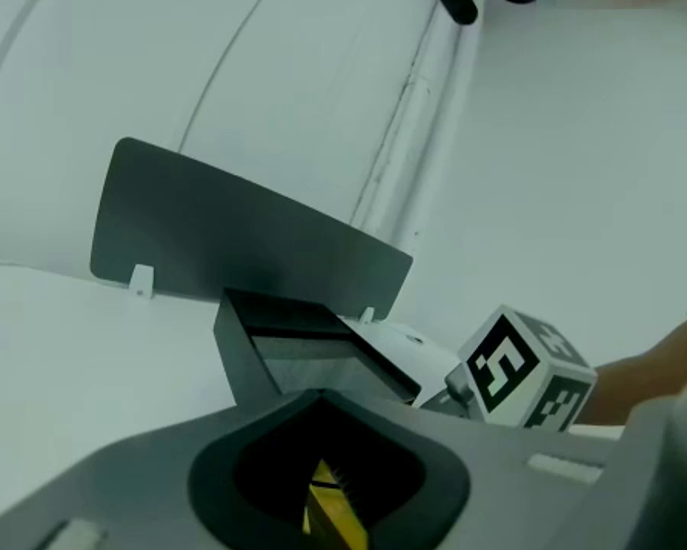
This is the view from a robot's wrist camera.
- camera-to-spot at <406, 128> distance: 61.9cm
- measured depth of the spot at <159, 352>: 23.2cm
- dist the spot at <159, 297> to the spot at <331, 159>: 54.2cm
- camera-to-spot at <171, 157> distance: 28.3cm
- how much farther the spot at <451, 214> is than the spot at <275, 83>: 42.9cm
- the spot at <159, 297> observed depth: 34.4cm
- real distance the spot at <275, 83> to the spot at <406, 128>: 38.7cm
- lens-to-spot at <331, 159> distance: 60.6cm
